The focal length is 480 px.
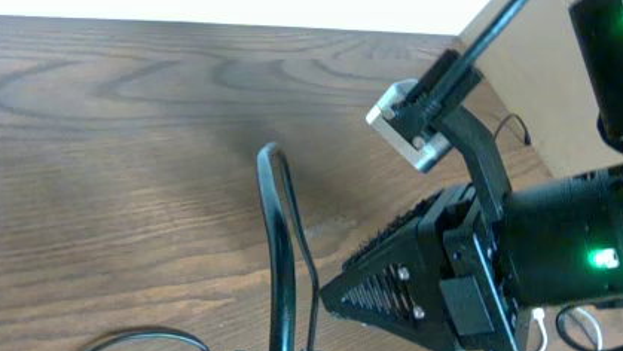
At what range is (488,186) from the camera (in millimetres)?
218

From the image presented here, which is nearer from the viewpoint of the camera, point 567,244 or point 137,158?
point 567,244

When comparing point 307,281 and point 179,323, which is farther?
point 307,281

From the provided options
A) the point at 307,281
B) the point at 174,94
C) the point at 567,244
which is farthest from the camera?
the point at 174,94

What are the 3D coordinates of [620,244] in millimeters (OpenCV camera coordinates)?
(121, 28, 196)

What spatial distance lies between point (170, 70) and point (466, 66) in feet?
1.338

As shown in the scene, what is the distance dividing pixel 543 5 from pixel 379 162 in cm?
44.1

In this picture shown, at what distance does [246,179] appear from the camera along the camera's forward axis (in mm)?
517

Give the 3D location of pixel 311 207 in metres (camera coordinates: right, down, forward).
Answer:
(-0.001, 0.036, 0.543)

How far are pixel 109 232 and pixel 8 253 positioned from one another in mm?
80

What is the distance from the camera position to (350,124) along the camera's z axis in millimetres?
657

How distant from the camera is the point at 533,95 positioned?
0.870 metres

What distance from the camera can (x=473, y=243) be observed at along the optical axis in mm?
199

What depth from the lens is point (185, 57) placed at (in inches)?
22.44

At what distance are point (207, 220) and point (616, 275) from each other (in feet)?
1.146

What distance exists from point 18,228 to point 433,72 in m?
0.340

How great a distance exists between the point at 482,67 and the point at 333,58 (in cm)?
36.1

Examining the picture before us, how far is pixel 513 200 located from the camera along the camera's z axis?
227mm

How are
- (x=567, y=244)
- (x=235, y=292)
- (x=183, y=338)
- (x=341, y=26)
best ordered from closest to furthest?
1. (x=567, y=244)
2. (x=183, y=338)
3. (x=235, y=292)
4. (x=341, y=26)

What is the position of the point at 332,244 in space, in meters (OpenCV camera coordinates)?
(0.022, 0.076, 0.528)

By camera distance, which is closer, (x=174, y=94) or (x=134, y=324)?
(x=134, y=324)

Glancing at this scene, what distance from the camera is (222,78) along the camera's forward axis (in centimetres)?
58.2

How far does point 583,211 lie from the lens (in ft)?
0.675
